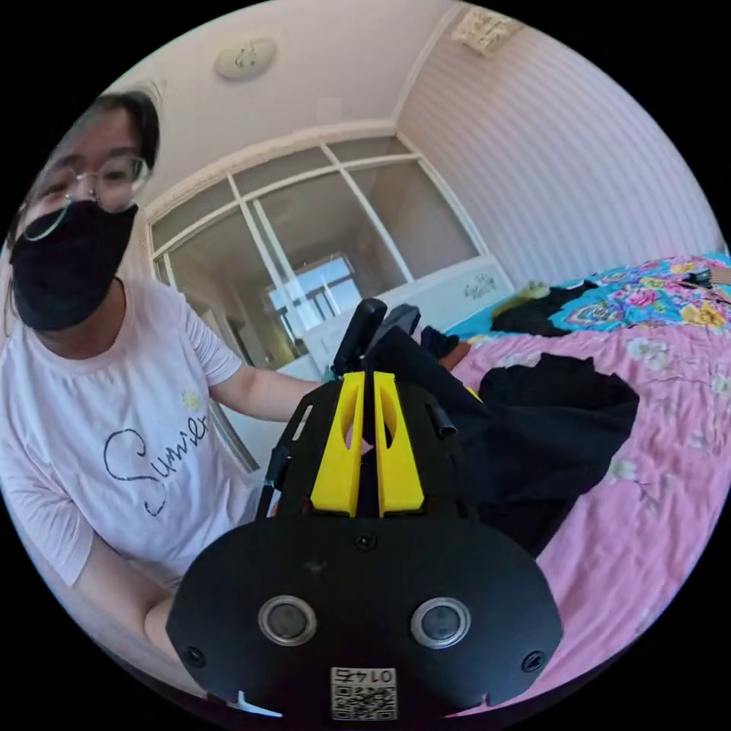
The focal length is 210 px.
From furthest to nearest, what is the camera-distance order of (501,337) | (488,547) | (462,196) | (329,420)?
(462,196)
(501,337)
(329,420)
(488,547)

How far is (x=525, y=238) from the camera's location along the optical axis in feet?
4.088

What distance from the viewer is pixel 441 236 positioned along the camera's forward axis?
1715 mm

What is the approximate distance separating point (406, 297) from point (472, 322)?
52.4 cm

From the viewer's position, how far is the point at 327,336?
1.527 m

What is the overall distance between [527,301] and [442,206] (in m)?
1.393

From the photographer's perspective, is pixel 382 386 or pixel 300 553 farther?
pixel 382 386

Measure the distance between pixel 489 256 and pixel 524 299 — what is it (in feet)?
2.913

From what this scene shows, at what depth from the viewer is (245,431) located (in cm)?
155.2

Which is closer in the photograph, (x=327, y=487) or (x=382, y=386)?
(x=327, y=487)

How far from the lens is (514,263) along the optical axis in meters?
1.493

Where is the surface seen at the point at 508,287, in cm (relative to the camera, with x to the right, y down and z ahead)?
(135.6, -78.2, 161.8)

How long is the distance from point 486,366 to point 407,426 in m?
0.732

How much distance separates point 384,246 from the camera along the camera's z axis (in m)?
1.622

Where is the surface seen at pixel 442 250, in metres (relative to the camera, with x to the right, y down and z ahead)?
(0.757, -1.135, 1.727)

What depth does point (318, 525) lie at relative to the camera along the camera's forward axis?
0.155 ft

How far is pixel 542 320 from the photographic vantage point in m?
0.745

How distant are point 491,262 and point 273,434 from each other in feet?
7.993

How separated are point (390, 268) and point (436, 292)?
0.448m

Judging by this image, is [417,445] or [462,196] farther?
[462,196]

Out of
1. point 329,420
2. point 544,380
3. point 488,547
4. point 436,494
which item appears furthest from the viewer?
point 544,380

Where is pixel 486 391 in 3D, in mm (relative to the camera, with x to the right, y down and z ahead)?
(340, 50, 522)

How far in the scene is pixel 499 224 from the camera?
4.502 feet
